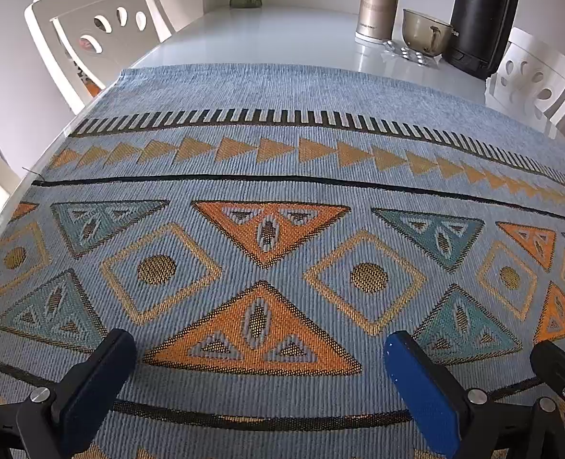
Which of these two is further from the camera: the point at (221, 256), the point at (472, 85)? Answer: point at (472, 85)
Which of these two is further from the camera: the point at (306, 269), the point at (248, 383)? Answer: point at (306, 269)
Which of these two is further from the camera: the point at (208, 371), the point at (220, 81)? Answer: point at (220, 81)
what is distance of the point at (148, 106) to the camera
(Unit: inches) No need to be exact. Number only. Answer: 9
